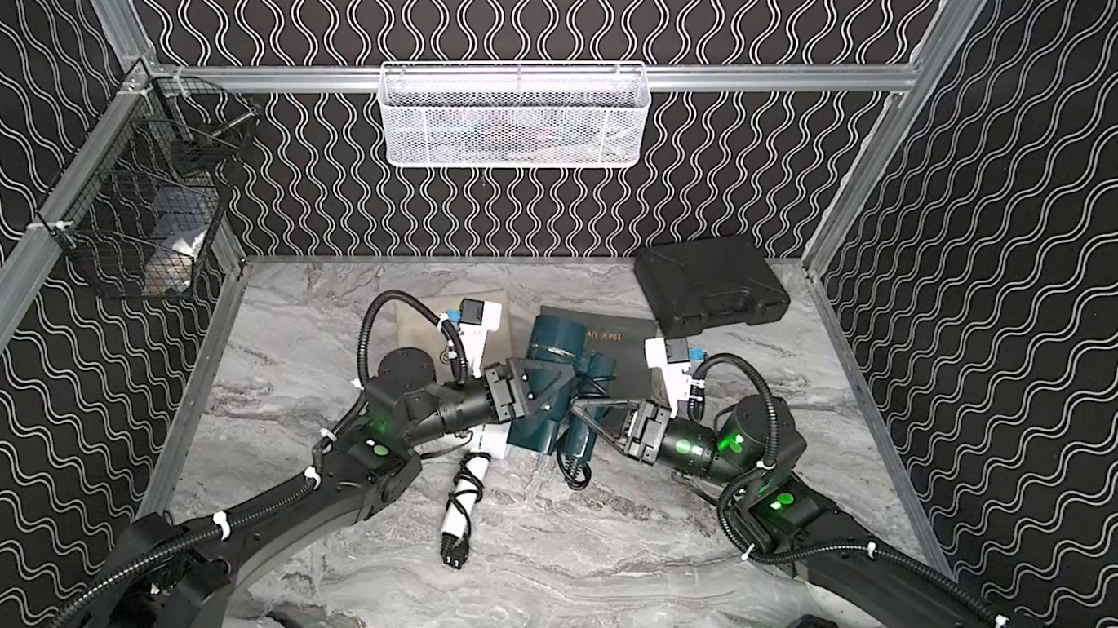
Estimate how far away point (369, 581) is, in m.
0.850
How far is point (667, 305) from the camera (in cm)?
108.9
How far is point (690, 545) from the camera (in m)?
0.876
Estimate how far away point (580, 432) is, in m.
0.683
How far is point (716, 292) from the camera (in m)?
1.103
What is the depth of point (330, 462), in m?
0.591
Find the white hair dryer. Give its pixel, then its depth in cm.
(454, 542), 86.0 cm
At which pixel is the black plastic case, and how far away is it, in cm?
(701, 283), 111.8 cm
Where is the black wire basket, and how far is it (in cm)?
(162, 167), 102.0 cm
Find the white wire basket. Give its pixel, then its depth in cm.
(416, 129), 88.6 cm
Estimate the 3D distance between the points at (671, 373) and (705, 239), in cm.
63.5
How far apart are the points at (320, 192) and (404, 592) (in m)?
0.724
